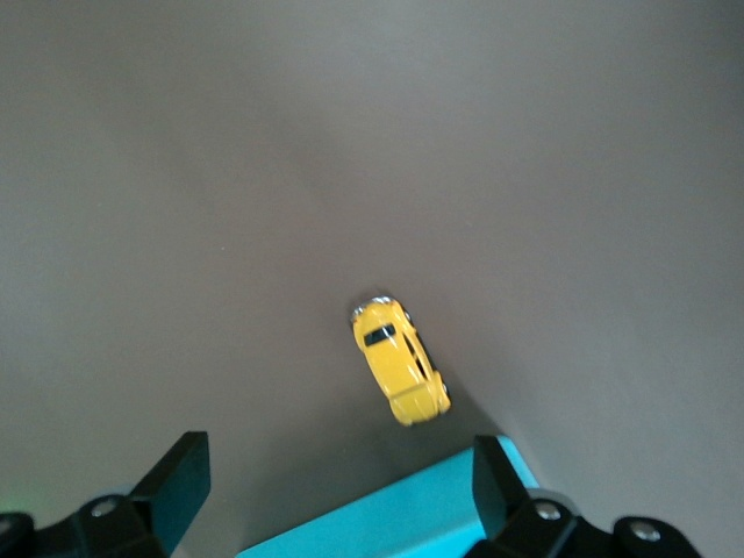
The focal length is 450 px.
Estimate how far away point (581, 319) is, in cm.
35.2
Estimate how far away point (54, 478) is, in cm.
45.2
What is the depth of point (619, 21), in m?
0.31
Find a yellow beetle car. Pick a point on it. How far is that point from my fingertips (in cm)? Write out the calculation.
Where the fingertips would meet: at (345, 444), depth ≈ 16.4 cm
Yellow beetle car: at (386, 336), depth ≈ 34.3 cm
Forward = object depth - fingertip depth = 34.3 - 16.4 = 17.9 cm
Right of the fingertips ≈ 2.0 cm
Down from the fingertips ≈ -1.7 cm
Straight-line distance = √(forward² + right² + down²) = √(17.9² + 2.0² + (-1.7)²) = 18.1 cm
